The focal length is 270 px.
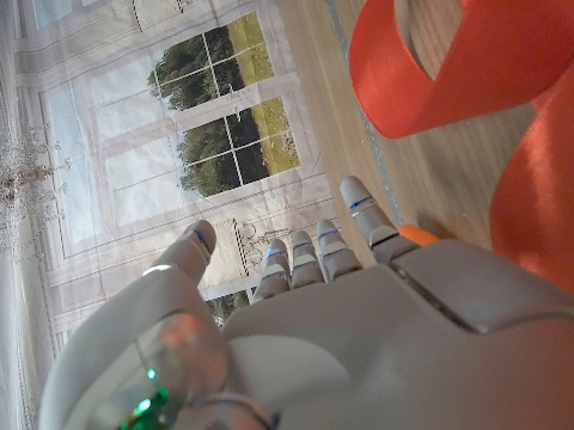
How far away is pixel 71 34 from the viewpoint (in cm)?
60.0

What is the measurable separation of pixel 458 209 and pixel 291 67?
0.495 m

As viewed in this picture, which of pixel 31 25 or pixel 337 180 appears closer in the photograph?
pixel 337 180

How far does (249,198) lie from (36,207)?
1.632ft

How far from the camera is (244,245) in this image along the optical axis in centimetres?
53.1

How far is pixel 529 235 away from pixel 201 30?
680 mm

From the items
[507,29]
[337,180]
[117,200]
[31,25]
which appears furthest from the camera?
[31,25]

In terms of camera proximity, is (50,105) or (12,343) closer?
(12,343)

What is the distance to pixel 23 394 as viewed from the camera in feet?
1.555

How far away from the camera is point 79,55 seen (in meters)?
0.591

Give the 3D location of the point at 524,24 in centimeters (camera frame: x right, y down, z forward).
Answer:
(7.7, -5.8, 10.3)

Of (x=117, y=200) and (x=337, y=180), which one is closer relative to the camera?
(x=337, y=180)

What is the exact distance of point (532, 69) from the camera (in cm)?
11.6

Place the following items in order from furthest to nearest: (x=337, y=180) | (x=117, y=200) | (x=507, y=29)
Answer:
(x=117, y=200)
(x=337, y=180)
(x=507, y=29)

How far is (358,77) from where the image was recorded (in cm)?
18.5

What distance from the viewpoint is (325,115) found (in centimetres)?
45.0

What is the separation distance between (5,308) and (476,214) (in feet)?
2.728

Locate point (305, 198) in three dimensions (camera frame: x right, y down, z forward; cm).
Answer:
(3.3, -3.0, 55.1)

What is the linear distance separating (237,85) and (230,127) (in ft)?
0.289

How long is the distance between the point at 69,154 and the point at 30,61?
0.270m

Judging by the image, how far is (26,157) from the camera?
0.548 m

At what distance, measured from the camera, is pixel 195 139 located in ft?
1.837

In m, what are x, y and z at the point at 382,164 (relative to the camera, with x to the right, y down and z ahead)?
(0.093, -0.047, 0.289)
